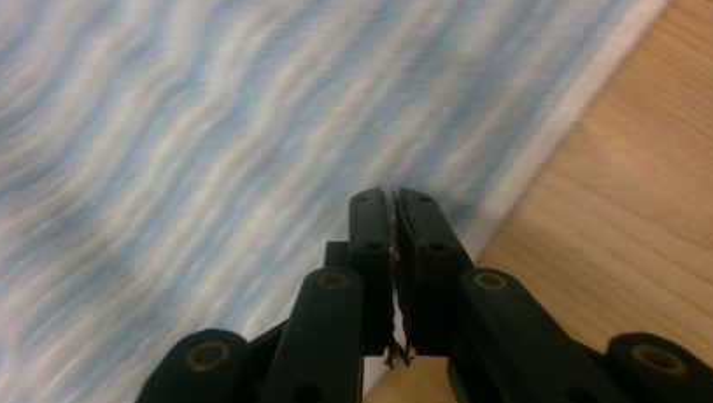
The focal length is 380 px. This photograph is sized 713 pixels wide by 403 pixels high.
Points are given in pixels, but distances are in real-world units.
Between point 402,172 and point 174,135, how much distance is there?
0.250 feet

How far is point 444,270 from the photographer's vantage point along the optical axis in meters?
0.075

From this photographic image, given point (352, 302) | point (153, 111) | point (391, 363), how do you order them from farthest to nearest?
point (153, 111)
point (391, 363)
point (352, 302)

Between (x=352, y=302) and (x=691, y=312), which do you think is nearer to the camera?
(x=352, y=302)

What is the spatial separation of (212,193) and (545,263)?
4.13 inches

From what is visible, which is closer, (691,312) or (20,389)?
(691,312)

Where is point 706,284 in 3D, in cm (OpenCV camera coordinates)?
(9.8, 2.3, 10.7)

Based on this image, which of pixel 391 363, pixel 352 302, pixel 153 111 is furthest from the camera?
pixel 153 111

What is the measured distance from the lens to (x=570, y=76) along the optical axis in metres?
0.112

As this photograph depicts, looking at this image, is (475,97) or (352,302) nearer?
(352,302)

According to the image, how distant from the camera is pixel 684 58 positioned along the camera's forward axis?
10.9 centimetres

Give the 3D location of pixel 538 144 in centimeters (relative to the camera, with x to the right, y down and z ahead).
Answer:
(5.3, -1.7, 11.2)

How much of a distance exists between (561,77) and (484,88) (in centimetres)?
2.2

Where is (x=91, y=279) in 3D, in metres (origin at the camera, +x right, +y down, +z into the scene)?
(-0.090, 0.026, 0.127)

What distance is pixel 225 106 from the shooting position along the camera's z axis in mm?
124

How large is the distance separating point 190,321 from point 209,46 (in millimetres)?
90

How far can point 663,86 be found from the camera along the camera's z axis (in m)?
0.109

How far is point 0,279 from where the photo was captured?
12.8cm

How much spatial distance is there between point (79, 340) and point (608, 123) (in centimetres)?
18.1

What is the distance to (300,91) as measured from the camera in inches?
4.75

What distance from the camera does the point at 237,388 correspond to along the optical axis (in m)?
0.051

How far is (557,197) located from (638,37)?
0.168ft

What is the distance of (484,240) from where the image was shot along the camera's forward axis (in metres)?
0.113
